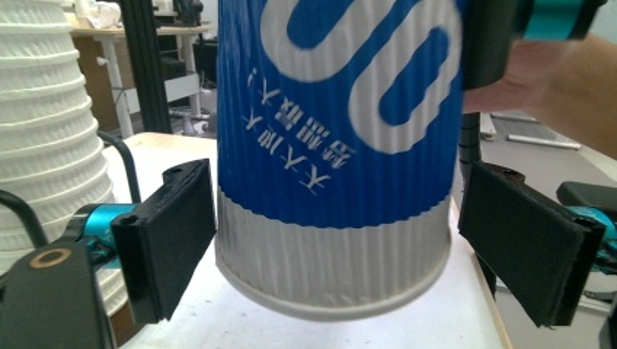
Operator: What distance is the spot at pixel column 166, row 150 from the camera at? Round it. Tell me briefly.
Robot: 53 cm.
Operator: What distance is the spot at pixel column 12, row 204 from the camera at? Round it. Tell me briefly.
Robot: 15 cm.
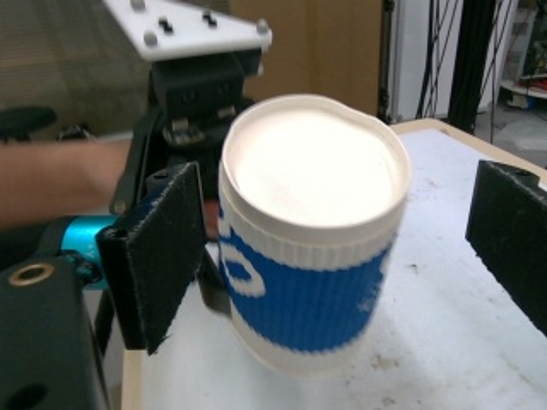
Operator: What distance is the spot at pixel column 482, row 65 from the camera at? Round it. Tell me briefly.
Robot: 127 cm.
Operator: What distance is the spot at pixel column 11, row 111 from the camera at? Round it. Tell me briefly.
Robot: 189 cm.
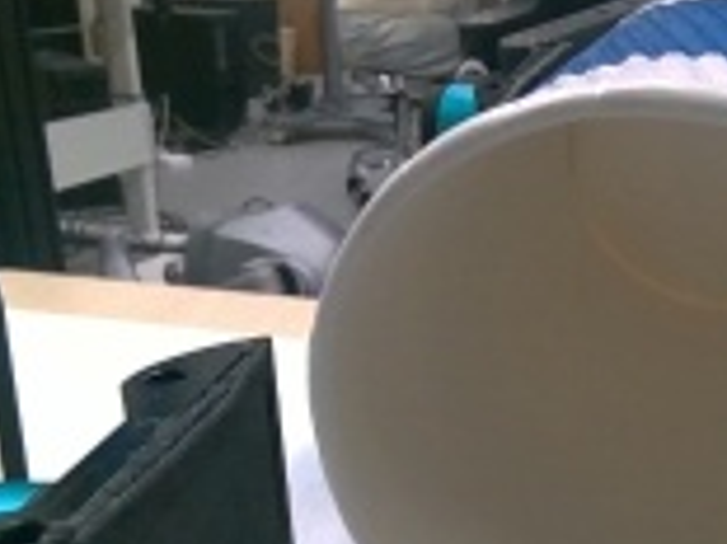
Operator: What distance is the spot at pixel column 265, row 218 from the camera at? Round it. Tell me briefly.
Robot: 221 cm.
Operator: What distance is the spot at pixel column 340, row 143 from the camera at? Round it. Tell me briefly.
Robot: 394 cm.
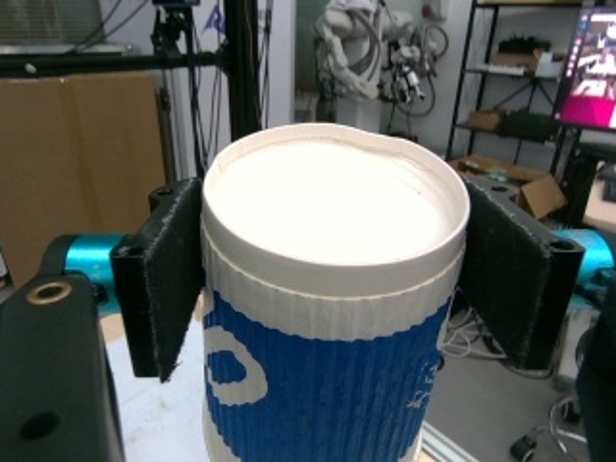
Operator: What distance is the spot at pixel column 147, row 428 from the camera at? Round it. Tell me briefly.
Robot: 52 cm.
Operator: What distance is the spot at pixel column 355, row 364 from the camera at? Round it. Tell me briefly.
Robot: 8 cm.
